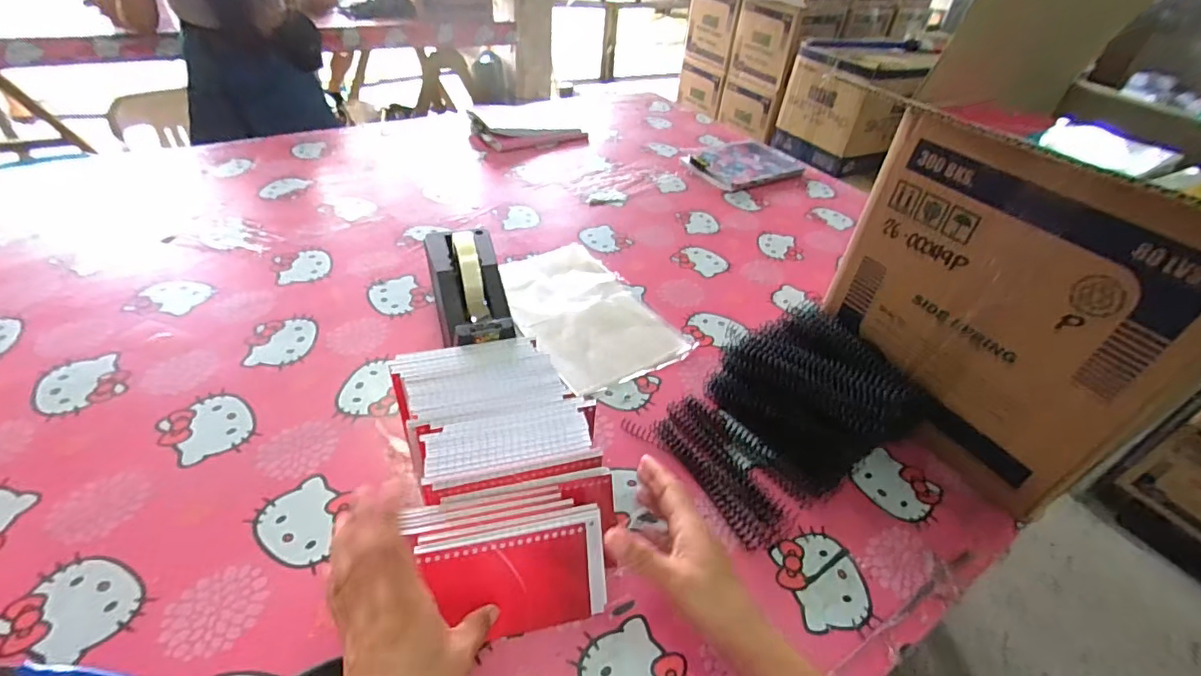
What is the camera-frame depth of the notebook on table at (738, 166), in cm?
108.8
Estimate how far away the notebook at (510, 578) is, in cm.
39.2
